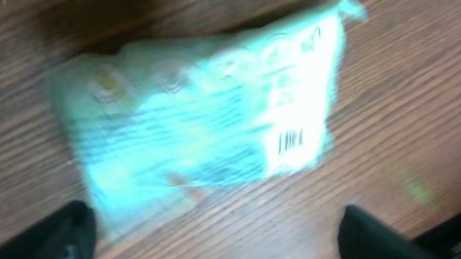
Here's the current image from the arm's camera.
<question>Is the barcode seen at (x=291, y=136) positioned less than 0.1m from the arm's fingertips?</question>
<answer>yep</answer>
